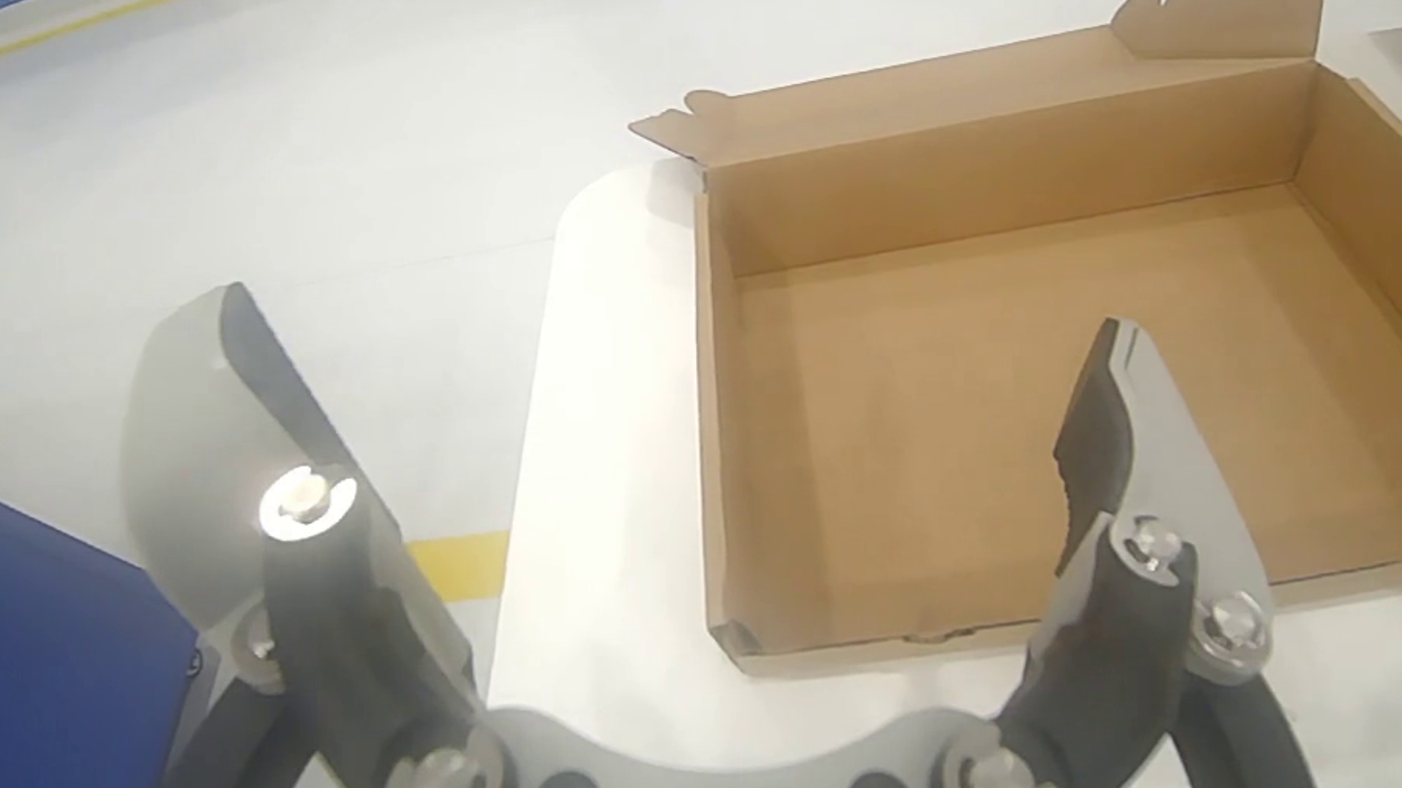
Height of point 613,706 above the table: 0.0 centimetres
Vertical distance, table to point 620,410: 0.0 centimetres
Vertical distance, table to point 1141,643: 23.5 centimetres
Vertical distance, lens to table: 31.4 centimetres
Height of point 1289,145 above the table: 2.6 centimetres
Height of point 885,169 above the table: 5.3 centimetres
